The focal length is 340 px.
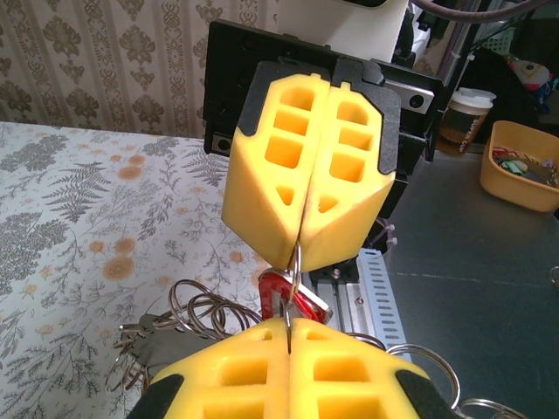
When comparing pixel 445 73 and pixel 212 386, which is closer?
pixel 212 386

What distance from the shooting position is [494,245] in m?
0.579

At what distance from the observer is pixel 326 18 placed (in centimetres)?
14.0

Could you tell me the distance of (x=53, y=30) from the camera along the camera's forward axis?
0.641m

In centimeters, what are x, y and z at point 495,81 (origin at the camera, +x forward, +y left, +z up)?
(103.5, -65.5, 39.5)

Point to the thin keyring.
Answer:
(296, 269)

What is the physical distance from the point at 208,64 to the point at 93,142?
0.642m

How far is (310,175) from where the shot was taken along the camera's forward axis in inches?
3.79

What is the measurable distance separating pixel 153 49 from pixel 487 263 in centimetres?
72.0

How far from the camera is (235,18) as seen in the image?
0.625 metres

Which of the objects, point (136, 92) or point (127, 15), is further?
point (136, 92)

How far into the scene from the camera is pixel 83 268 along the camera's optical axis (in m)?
0.462

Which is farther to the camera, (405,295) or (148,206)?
(148,206)

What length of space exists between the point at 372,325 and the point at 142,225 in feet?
1.214

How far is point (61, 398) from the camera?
0.346 m

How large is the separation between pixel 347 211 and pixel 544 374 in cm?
49.6

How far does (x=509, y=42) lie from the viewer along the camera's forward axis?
3.933ft

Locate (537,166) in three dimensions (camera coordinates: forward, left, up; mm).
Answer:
(758, -575, 99)
